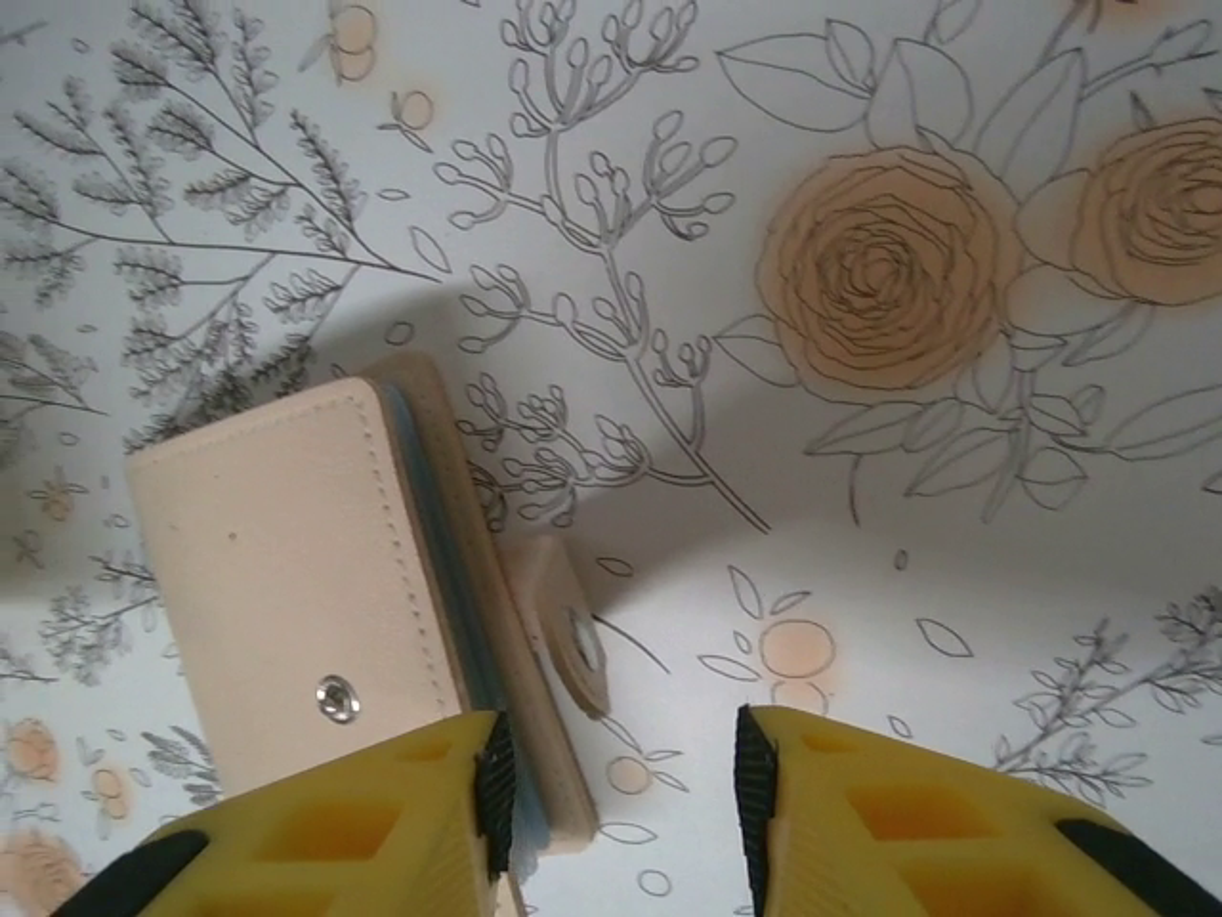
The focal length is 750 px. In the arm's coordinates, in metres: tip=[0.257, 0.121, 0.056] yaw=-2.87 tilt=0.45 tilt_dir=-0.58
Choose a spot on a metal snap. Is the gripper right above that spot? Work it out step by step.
Metal snap: at (337, 698)
Where the gripper would land: (698, 628)
Error right in the picture: about -0.057 m
Error up in the picture: about -0.008 m
Picture right, in the arm's axes = (cos(yaw), sin(yaw)) = (cos(-2.87), sin(-2.87)) = (-0.963, -0.268)
Picture up, in the arm's axes = (-sin(yaw), cos(yaw)) = (0.268, -0.963)
Move = error right * picture right + error up * picture up = -0.057 * (-0.963, -0.268) + (-0.008) * (0.268, -0.963) = (0.053, 0.023) m
Goal = tip + move = (0.257, 0.121) + (0.053, 0.023) = (0.310, 0.144) m
Distance to move = sqrt(0.053^2 + 0.023^2) = 0.058 m
Lined up (within 0.02 m)? 0.058 >= 0.02, so no
